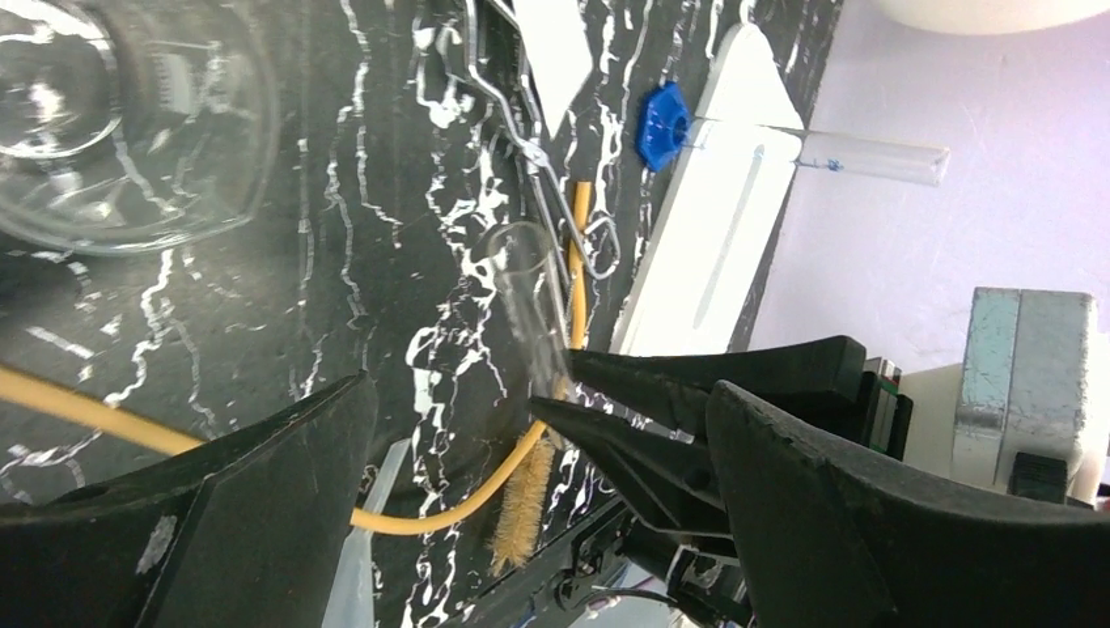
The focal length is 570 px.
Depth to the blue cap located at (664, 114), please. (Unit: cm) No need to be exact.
Roughly 37 cm.
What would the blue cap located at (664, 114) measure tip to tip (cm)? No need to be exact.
Roughly 6 cm.
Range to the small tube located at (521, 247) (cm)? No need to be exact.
Roughly 31 cm.
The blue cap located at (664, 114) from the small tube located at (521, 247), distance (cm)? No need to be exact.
Roughly 14 cm.
